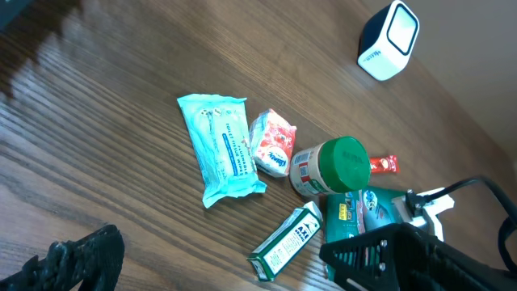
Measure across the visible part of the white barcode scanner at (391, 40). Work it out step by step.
Actual size ~ 10.2 cm
Edge pixels: (362, 30), (412, 48)
Size in the image = sqrt((412 - 362)**2 + (48 - 30)**2) = 53 px
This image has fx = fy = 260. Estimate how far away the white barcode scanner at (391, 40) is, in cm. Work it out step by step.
Distance from the camera = focal length * actual size / size in the image = 260 * 10.2 / 53 = 50.0 cm
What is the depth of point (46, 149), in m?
0.23
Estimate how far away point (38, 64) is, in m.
0.24
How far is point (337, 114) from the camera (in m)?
0.45
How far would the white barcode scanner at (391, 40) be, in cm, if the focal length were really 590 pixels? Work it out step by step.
Distance from the camera = focal length * actual size / size in the image = 590 * 10.2 / 53 = 113.5 cm
